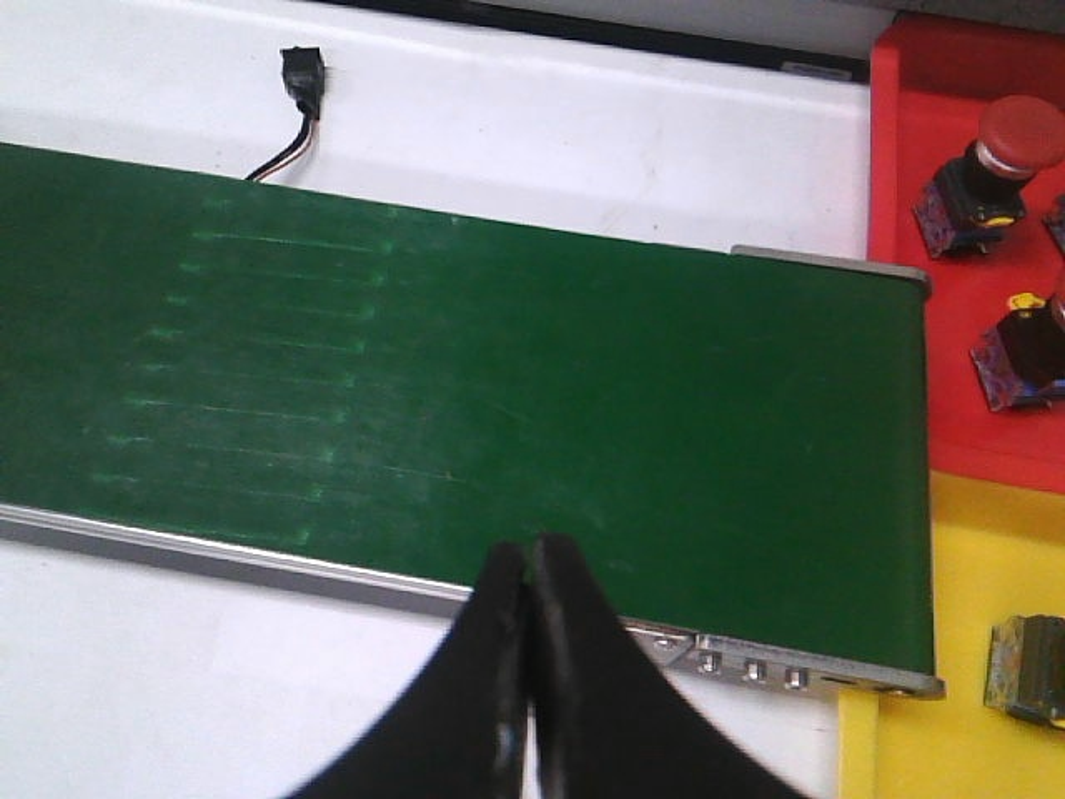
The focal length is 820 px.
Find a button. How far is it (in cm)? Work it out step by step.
Position in the image: (1029, 669)
Opposite edges: (1024, 616), (1024, 719)
Span in pixels = 719 - 616 = 103 px
Physical span: about 3.7 cm
Distance = focal length * physical span / span in pixels = 820 * 3.7 / 103 = 29.5 cm
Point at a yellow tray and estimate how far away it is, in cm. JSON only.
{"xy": [965, 631], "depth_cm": 33.2}
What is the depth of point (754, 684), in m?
0.33
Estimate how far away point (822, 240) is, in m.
0.41
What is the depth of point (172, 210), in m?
0.33
